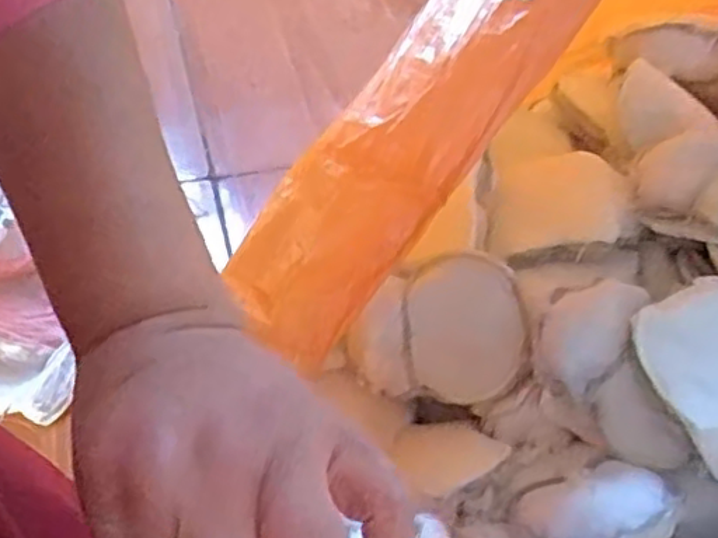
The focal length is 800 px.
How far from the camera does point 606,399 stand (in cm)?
68.9

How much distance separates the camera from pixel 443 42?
24.53 inches

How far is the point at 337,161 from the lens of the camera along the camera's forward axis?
60.4cm

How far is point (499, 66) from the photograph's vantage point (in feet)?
2.012

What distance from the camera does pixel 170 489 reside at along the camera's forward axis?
0.221 metres

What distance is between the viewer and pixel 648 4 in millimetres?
938

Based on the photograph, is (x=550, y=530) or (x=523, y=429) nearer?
(x=550, y=530)

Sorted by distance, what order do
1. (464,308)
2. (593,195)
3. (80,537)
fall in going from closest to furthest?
1. (80,537)
2. (464,308)
3. (593,195)

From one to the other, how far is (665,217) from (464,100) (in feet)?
0.865

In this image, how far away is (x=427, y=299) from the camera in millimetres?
762

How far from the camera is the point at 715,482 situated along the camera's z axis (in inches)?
26.70

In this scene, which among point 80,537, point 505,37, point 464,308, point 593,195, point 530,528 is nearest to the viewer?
point 80,537

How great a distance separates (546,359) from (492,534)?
15.7 cm

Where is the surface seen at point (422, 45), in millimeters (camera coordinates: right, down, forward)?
(48, -173, 627)

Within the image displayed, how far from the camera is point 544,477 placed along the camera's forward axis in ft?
2.374

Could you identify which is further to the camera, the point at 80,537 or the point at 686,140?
the point at 686,140

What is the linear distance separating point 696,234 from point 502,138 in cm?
24.4

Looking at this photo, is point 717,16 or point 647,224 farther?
point 717,16

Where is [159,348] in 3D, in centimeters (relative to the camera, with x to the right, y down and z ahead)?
(-6.6, 2.6, 25.9)

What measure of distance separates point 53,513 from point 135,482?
15.0 cm

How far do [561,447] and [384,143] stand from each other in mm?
329

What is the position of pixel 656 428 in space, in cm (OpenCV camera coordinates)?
(23.6, 12.8, 68.2)

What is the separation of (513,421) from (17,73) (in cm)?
58.0
